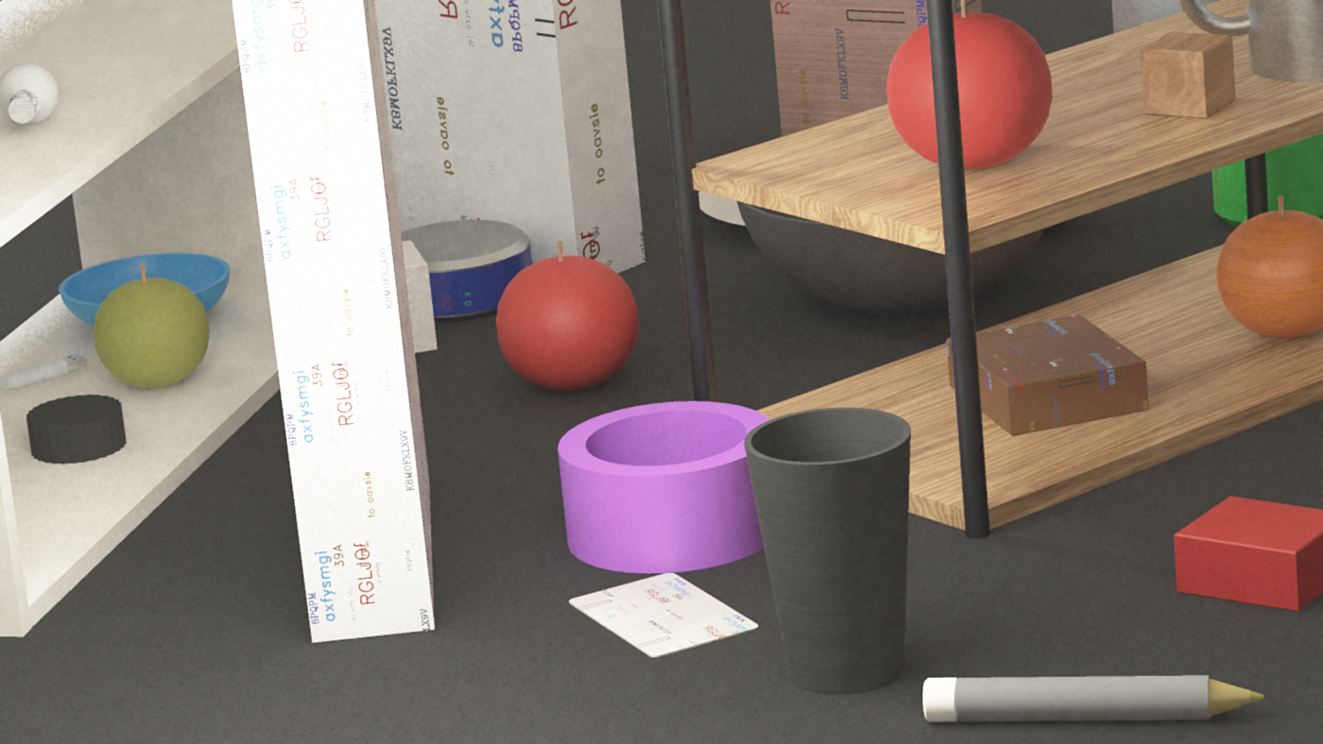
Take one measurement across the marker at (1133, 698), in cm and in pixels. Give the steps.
Actual size ≈ 14.0 cm
Endpoints: (923, 700), (1262, 697)
Size in pixels = √((1262 − 923)² + (700 − 697)²) = 339 px
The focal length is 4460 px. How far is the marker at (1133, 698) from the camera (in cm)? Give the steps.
Distance from the camera = focal length × actual size ÷ size in pixels = 4460 × 14.0 ÷ 339 = 184.2 cm
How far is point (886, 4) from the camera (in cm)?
260.6
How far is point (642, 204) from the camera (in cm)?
262.7
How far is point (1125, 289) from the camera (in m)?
2.358
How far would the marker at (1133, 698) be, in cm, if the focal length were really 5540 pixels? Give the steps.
Distance from the camera = focal length × actual size ÷ size in pixels = 5540 × 14.0 ÷ 339 = 228.8 cm
